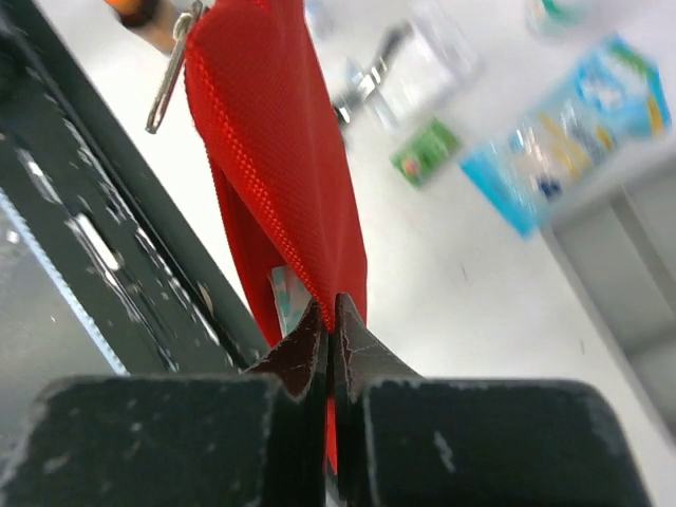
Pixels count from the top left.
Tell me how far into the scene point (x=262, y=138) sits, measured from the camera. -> 8.3 centimeters.
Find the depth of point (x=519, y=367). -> 40.1 centimeters.
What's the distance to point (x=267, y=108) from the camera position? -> 8.6 centimeters.
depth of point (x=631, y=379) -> 38.3 centimeters.
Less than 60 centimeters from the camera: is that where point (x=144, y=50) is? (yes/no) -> Yes.
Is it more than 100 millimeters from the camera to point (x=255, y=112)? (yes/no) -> No.
